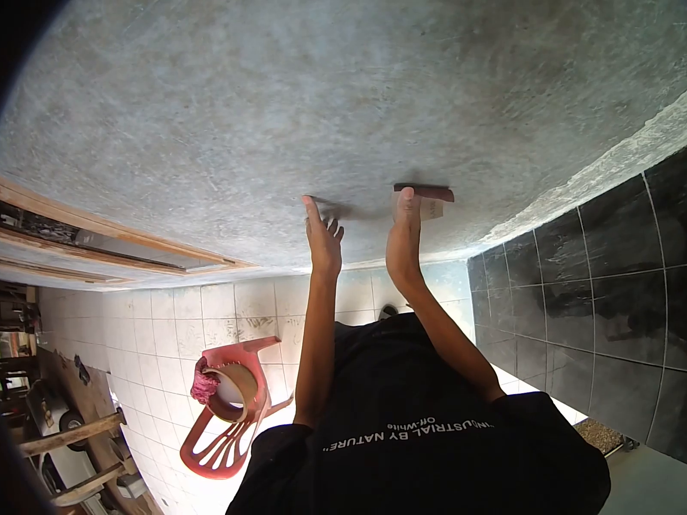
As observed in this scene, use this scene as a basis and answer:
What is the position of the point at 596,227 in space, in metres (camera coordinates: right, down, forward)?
(0.615, -0.081, 0.424)

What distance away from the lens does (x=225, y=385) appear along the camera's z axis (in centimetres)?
109.3

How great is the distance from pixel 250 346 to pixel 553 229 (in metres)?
1.35

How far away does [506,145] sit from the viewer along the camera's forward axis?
0.26m

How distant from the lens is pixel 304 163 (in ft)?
1.01

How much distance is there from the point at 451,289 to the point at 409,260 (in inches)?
51.47

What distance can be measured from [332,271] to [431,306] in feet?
0.55

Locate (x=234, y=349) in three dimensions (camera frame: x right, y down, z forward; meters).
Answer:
(-0.557, 0.448, 1.185)

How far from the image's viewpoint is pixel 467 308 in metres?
1.46

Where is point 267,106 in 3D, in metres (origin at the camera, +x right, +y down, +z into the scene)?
(-0.069, -0.129, 0.194)

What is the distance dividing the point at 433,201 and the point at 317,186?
223mm

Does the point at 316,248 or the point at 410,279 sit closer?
the point at 410,279

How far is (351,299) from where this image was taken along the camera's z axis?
5.124ft

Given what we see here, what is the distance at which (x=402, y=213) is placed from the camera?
0.31 metres

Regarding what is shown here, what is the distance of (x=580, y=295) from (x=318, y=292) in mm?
679

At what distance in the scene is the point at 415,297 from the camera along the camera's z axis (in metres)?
0.35

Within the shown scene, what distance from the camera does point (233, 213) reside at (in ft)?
1.47

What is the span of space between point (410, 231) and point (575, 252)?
1.883 feet

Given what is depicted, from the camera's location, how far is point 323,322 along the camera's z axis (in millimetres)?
414
